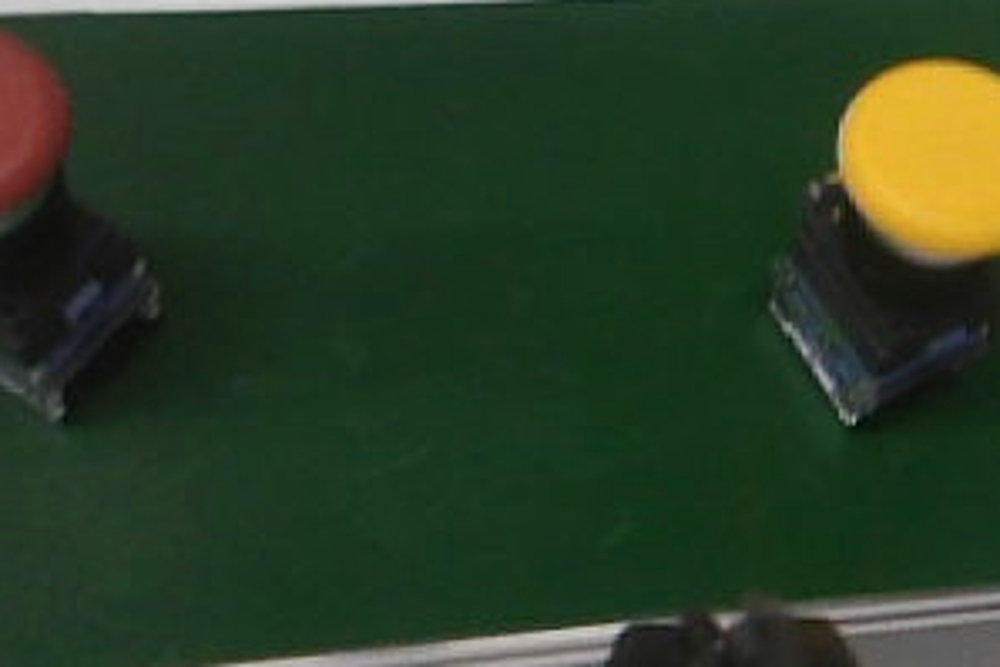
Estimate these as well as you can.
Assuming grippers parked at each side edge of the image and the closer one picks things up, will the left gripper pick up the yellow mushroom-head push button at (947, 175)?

No.

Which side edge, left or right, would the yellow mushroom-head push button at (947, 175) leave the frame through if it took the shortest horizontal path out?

Right.

